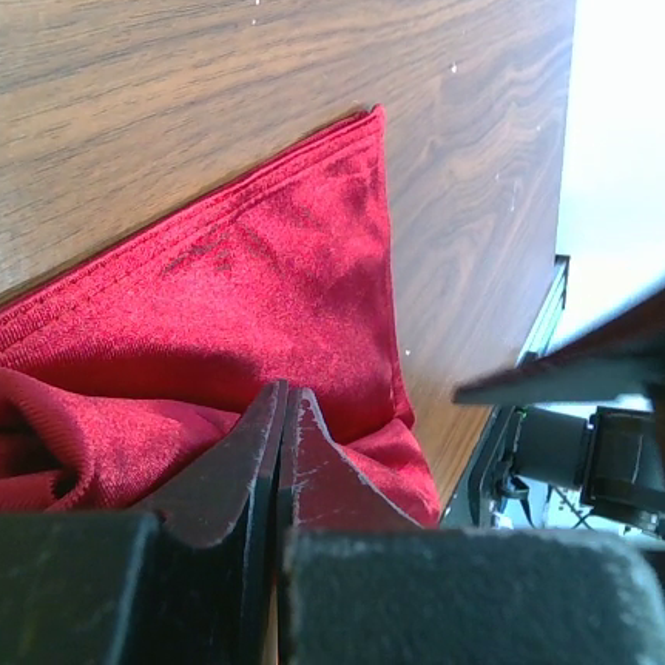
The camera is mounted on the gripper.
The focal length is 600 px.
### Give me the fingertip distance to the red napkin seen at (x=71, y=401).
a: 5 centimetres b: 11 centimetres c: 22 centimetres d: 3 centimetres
a

